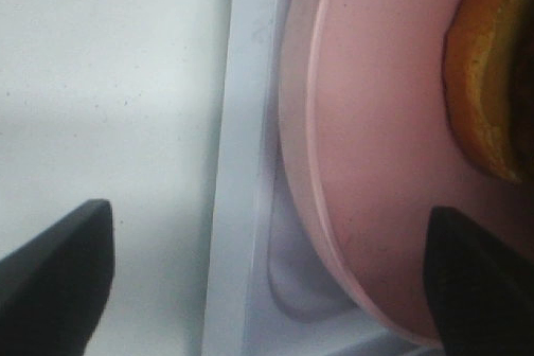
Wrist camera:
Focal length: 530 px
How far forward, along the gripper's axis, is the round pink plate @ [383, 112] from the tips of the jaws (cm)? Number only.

7.6

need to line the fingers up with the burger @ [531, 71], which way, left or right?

right

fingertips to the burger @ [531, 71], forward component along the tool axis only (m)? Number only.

0.077

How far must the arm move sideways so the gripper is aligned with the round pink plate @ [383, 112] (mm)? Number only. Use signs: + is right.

40

